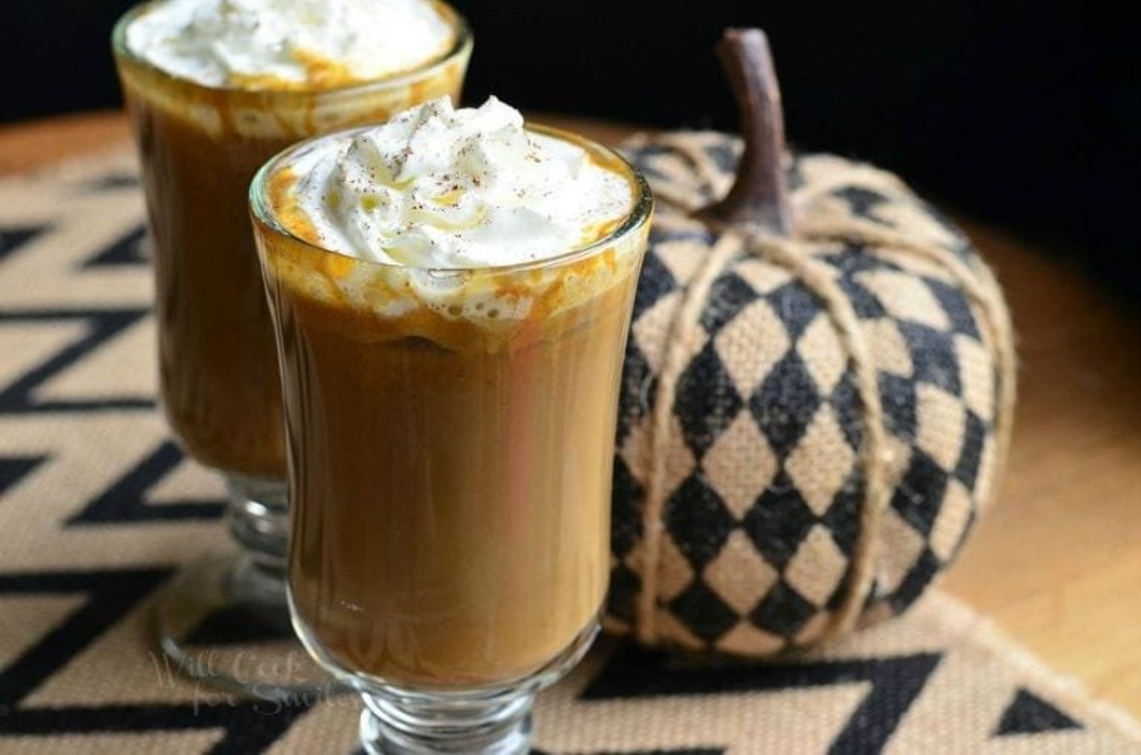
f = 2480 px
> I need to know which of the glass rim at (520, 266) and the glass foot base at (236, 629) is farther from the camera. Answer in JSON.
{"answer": "glass foot base"}
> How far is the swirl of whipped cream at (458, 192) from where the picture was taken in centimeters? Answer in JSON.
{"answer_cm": 45.5}
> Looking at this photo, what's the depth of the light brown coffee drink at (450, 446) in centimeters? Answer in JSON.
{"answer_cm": 46.2}
